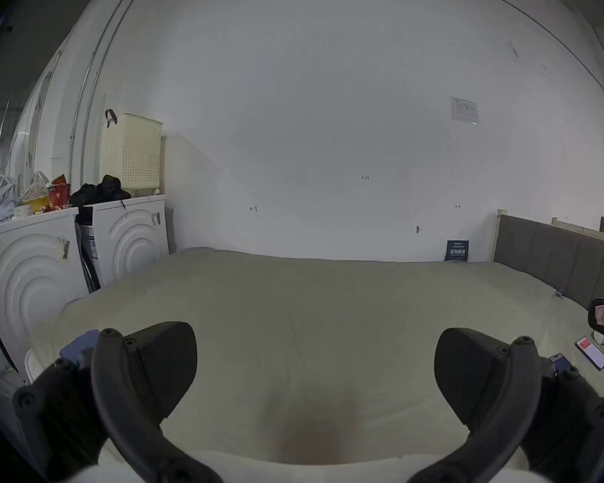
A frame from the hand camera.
- point (251, 290) depth estimate (centimetres): 79.6
- point (178, 307) depth (centimetres): 62.5
- viewer distance to point (445, 319) (centimetres): 54.9
- camera depth of point (207, 305) (centimetres): 66.1
- spatial distance point (404, 259) to point (301, 250) (centimetres): 63.5
- range to point (425, 191) (centimetres): 109.0
- point (301, 250) camera depth (centimetres): 126.8
